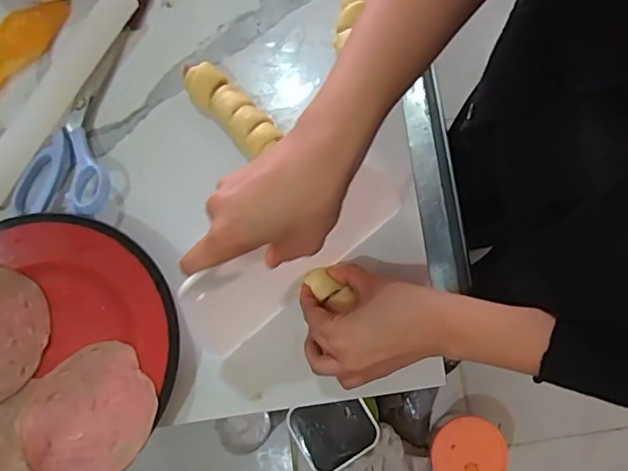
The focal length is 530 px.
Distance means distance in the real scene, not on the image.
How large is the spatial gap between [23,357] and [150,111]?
0.754ft

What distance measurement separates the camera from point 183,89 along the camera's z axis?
1.615ft

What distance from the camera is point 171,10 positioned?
1.684 feet

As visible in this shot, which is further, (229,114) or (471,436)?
(471,436)

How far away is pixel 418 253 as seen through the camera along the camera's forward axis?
1.449ft

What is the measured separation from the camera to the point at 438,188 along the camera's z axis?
661mm

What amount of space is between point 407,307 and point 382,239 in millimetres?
90

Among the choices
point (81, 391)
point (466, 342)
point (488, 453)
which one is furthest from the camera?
point (488, 453)

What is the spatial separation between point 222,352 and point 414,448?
86.7 cm

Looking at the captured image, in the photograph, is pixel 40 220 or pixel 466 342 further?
pixel 40 220

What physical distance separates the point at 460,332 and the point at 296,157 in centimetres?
16.7

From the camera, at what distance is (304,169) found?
0.992 feet

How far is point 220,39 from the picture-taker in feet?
1.648

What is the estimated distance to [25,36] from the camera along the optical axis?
50.7 cm

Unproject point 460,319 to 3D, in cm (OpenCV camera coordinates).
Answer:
(10.3, 5.9, 36.0)

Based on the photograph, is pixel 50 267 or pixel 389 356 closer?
pixel 389 356

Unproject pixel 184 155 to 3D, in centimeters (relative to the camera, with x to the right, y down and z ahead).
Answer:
(-11.5, -7.2, 49.9)

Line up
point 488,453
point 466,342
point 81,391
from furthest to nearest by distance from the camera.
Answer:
1. point 488,453
2. point 81,391
3. point 466,342

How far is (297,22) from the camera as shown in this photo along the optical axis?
1.638 ft

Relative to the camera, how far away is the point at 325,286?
0.418 meters

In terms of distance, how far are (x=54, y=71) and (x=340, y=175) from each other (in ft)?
1.057

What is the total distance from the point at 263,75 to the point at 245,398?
0.283 meters

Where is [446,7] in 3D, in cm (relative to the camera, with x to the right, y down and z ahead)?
(7.9, -13.5, 30.8)
